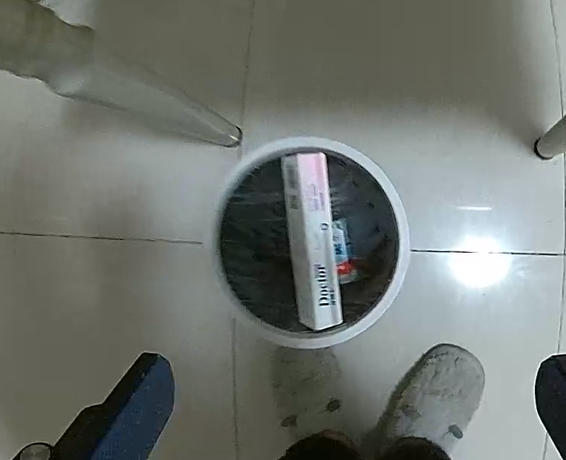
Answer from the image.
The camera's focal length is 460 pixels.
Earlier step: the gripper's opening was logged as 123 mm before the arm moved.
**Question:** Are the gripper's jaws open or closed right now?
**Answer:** The gripper is open, with its two jaws far apart at the left and right edges.

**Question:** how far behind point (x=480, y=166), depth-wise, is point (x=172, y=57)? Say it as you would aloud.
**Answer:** fifteen centimetres

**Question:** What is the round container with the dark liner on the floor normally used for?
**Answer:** It is normally used for holding trash until it is thrown out.

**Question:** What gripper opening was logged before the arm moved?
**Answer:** 123 mm

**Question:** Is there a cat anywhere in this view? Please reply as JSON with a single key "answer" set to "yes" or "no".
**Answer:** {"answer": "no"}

